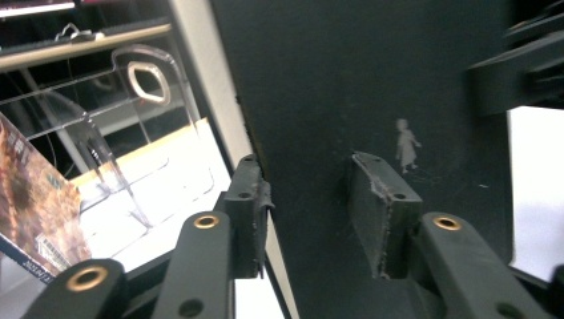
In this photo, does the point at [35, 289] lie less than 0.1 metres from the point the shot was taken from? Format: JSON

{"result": false}

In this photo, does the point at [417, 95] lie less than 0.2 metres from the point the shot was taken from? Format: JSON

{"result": true}

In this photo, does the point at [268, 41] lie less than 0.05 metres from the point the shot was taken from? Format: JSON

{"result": false}

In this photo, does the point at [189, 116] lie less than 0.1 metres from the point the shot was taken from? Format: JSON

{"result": false}

